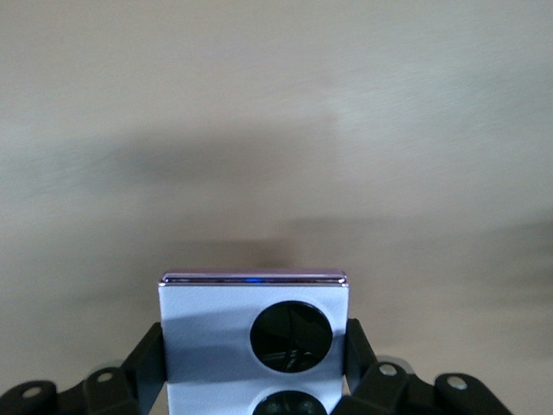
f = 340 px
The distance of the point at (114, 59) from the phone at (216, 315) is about 6.1 in.
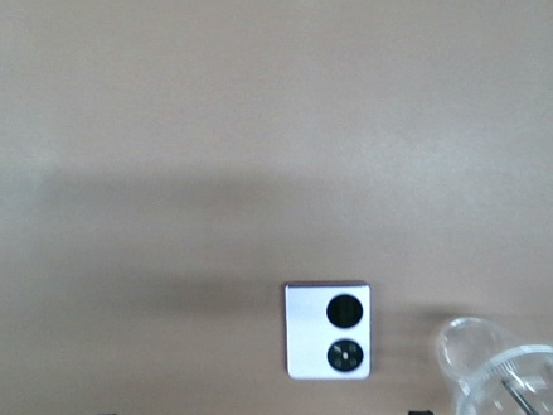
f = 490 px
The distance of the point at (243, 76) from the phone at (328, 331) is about 9.2 in.
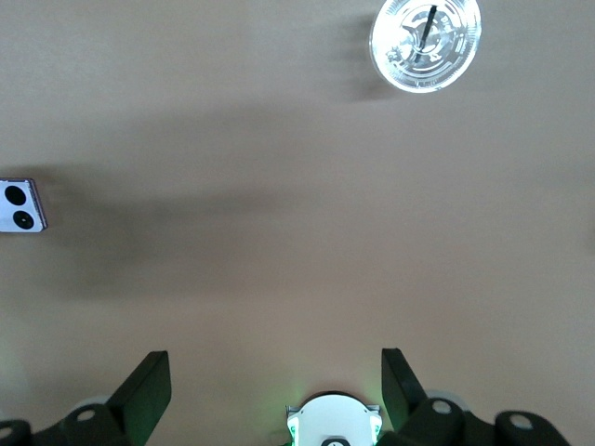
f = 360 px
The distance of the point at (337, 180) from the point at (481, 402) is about 21.2 in.
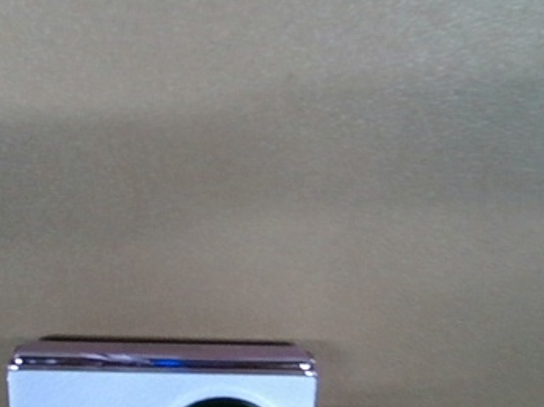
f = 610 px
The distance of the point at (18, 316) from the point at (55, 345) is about 0.5 in.
